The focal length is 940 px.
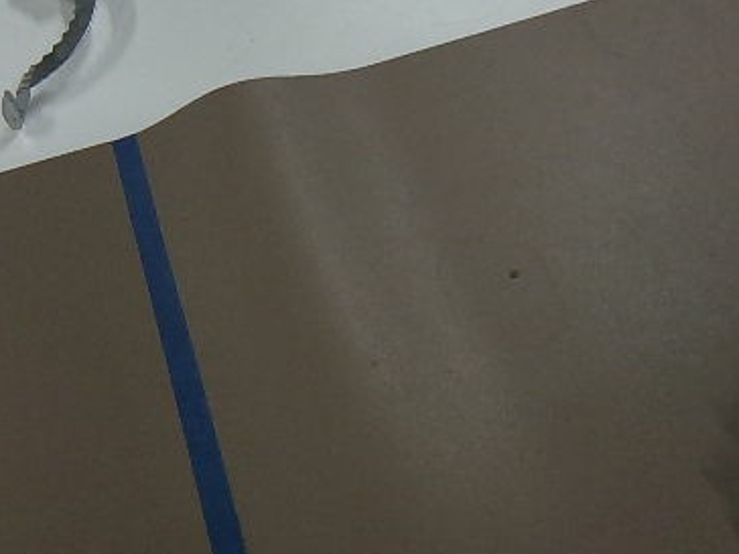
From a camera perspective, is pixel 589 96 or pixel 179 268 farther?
pixel 589 96

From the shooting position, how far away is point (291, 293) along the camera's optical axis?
340 millimetres

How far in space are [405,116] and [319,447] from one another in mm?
144

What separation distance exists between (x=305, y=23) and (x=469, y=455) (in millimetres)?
338

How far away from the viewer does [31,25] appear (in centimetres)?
57.5

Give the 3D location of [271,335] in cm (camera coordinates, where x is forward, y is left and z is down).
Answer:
(33.2, 3.4, 2.1)

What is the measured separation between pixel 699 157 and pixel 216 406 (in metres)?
0.204

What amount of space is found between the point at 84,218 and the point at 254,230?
0.220 ft

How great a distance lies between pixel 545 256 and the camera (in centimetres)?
34.1

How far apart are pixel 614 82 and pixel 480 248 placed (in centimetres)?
9.9

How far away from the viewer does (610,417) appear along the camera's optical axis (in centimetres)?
30.7

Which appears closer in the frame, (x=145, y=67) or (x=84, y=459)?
(x=84, y=459)

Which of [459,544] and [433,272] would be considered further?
[433,272]

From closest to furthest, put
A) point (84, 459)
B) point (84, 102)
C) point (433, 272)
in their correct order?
point (84, 459), point (433, 272), point (84, 102)

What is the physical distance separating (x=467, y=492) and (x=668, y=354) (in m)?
0.084

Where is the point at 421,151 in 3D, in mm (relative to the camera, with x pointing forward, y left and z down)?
(371, -20, -50)

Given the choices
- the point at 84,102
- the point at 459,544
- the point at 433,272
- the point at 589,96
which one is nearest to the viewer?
the point at 459,544

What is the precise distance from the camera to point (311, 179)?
1.203ft

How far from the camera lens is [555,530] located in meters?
0.289

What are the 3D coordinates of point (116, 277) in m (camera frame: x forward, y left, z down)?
(0.349, 0.093, 0.000)

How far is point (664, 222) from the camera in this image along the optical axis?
346mm

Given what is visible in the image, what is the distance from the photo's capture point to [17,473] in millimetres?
311

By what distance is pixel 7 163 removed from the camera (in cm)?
51.8
